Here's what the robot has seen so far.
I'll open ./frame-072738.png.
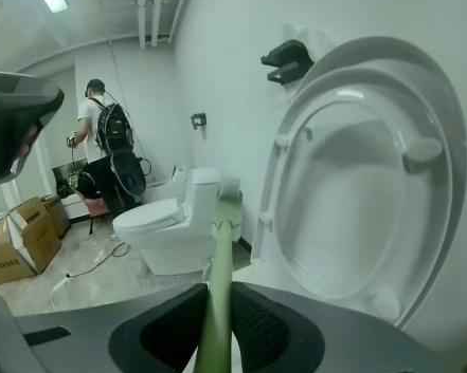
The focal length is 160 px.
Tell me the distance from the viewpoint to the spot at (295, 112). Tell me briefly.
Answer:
Roughly 0.310 metres from the viewpoint.
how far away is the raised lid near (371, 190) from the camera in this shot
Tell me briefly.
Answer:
The depth is 0.225 metres.
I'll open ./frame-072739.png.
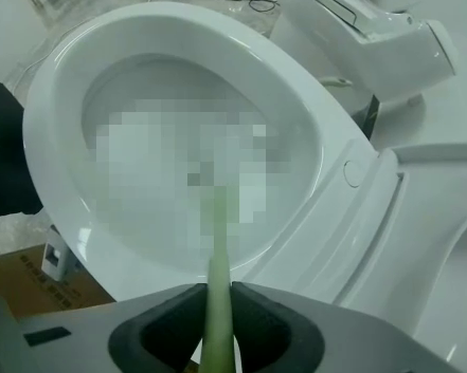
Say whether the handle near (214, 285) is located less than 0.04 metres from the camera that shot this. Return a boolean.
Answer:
False
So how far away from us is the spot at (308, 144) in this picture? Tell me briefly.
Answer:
0.199 metres or so.
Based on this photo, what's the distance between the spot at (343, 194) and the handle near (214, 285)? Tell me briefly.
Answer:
roughly 0.162 metres
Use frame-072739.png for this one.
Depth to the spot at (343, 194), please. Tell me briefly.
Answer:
It's 0.161 metres away.
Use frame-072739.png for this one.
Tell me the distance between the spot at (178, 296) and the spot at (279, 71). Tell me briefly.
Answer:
Looks like 0.256 metres.
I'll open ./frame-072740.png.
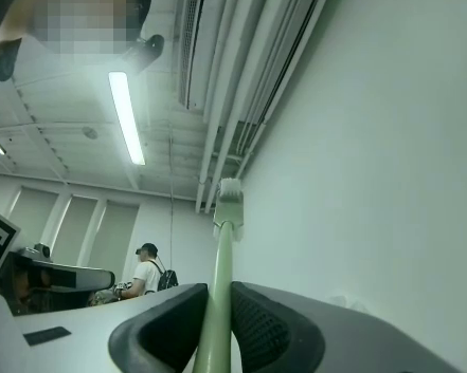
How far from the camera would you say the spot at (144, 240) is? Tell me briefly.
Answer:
It's 2.269 metres away.
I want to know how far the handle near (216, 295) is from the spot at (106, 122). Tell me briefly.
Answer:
Close to 2.189 metres.
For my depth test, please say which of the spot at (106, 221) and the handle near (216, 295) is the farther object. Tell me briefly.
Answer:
The spot at (106, 221) is further.
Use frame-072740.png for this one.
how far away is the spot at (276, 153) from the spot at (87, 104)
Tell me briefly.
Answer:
My estimate is 2.184 metres.
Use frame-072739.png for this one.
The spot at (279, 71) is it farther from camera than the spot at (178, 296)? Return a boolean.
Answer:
True
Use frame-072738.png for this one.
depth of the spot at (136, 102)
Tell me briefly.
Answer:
Somewhere near 1.967 metres.
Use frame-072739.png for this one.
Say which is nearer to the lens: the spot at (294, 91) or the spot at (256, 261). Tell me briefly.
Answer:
The spot at (256, 261) is nearer.
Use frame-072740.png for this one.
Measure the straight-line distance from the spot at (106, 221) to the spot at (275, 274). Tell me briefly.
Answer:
Estimated: 2.903 metres.
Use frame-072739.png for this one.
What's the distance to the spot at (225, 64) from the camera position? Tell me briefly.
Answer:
0.214 metres.
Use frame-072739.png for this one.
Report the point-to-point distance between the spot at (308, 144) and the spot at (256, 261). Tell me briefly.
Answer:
The distance is about 0.159 metres.
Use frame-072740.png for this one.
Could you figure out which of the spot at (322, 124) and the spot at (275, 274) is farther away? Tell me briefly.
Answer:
The spot at (275, 274) is the more distant one.
